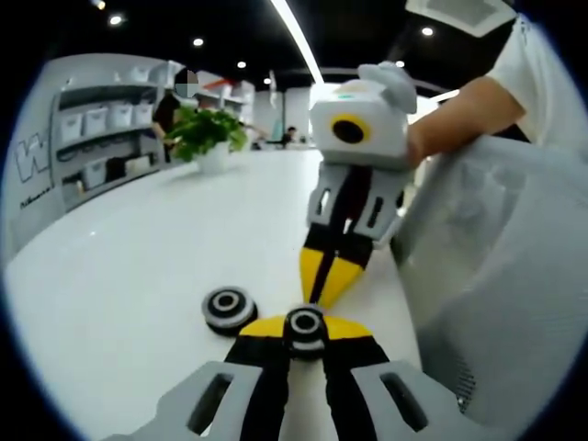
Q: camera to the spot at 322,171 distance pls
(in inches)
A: Around 6.8 inches.
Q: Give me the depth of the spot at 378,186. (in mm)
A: Approximately 145 millimeters.
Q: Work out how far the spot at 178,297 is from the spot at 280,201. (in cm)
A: Best guess: 28.7 centimeters.
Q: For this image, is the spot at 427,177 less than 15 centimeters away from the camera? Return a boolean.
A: False
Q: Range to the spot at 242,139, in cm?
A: Its depth is about 74.4 centimeters.
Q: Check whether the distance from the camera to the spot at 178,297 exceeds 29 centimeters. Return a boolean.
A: False
